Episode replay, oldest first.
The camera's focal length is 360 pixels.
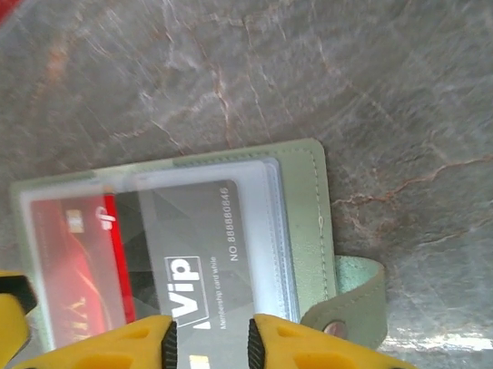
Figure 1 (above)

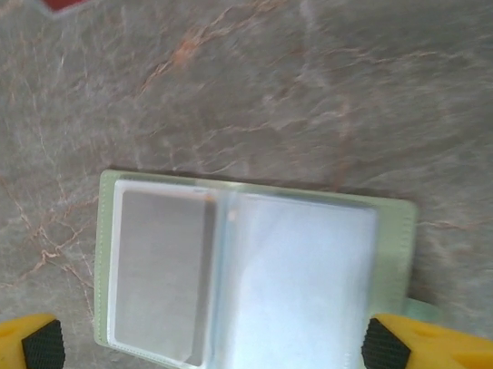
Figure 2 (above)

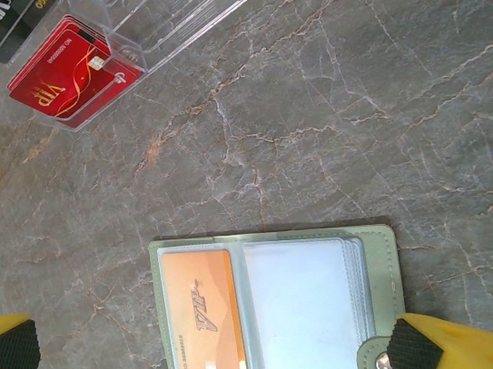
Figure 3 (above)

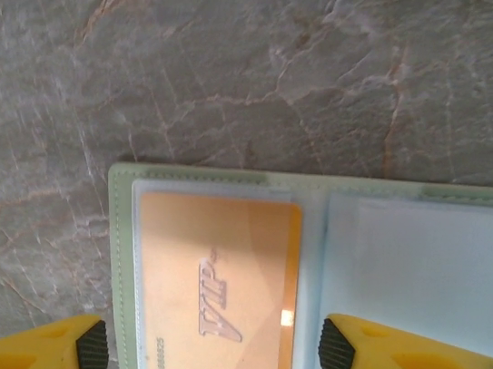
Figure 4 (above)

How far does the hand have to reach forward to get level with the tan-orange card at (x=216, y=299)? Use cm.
2.5 centimetres.
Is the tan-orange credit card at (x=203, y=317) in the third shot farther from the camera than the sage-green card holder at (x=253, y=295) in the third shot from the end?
Yes.
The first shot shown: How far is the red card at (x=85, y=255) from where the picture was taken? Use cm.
16.6 centimetres.
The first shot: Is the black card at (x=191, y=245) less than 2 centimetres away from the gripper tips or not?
No.
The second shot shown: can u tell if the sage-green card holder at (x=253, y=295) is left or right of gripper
Right.
